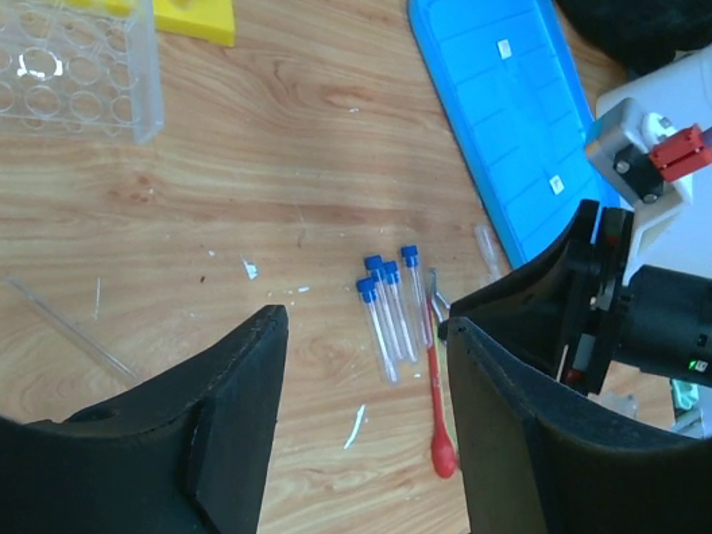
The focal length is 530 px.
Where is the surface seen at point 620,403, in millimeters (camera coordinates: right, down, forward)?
(315, 162, 618)

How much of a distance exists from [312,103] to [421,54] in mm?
143

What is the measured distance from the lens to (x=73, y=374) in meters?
0.276

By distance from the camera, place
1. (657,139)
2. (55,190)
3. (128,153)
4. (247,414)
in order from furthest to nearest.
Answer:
(128,153) → (55,190) → (657,139) → (247,414)

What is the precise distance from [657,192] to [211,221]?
24.8 centimetres

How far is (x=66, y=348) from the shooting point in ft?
0.905

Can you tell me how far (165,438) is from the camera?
0.065 m

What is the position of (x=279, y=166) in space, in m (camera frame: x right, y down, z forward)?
(-0.053, -0.070, 0.369)

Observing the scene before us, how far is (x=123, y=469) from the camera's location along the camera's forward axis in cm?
5.4

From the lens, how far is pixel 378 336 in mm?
405

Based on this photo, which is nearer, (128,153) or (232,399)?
(232,399)

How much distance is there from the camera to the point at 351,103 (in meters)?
0.415

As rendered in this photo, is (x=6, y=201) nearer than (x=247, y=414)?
No

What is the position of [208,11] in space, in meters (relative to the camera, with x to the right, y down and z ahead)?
(-0.094, -0.163, 0.331)

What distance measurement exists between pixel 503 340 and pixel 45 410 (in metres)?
0.251

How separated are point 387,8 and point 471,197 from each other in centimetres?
18.4

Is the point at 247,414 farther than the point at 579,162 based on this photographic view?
No

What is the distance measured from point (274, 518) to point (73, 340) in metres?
0.166

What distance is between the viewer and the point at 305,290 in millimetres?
370

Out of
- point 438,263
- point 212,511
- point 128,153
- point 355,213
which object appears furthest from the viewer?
point 438,263

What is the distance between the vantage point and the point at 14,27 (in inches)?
10.77

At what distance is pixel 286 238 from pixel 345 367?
0.103 meters

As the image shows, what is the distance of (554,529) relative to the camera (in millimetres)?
62
